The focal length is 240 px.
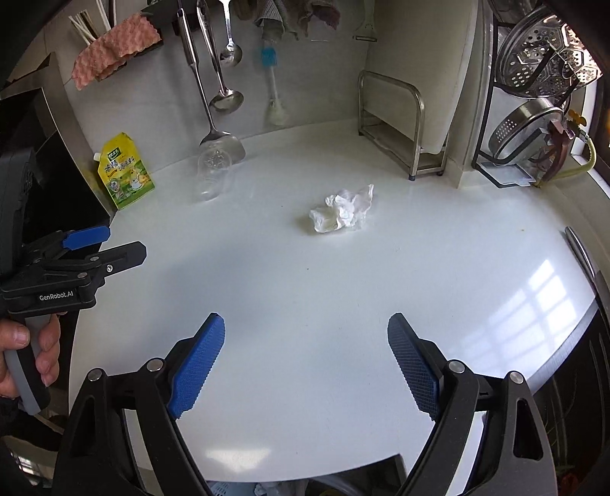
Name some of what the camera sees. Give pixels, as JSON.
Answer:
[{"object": "bin", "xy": [267, 488]}]

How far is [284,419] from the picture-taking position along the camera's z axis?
0.185 m

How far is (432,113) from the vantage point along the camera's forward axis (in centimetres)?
26.0

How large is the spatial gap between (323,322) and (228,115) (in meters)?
0.467

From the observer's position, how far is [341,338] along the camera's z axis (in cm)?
23.0

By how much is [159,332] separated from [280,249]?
201 millimetres

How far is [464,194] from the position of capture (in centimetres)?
34.4

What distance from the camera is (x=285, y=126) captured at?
0.473m

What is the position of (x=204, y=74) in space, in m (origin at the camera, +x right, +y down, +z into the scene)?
(-0.213, -0.383, 0.337)

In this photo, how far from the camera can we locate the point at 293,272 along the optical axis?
28.6cm

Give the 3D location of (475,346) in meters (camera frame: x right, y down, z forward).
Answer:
(0.187, 0.096, 0.197)

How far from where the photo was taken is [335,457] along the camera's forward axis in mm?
156

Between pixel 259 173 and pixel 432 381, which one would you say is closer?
pixel 432 381

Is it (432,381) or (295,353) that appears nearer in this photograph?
(432,381)

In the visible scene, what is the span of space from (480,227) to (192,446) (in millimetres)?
483

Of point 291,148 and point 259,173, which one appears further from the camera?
point 291,148

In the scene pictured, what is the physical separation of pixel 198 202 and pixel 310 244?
0.253 meters

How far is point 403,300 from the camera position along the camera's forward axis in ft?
0.807
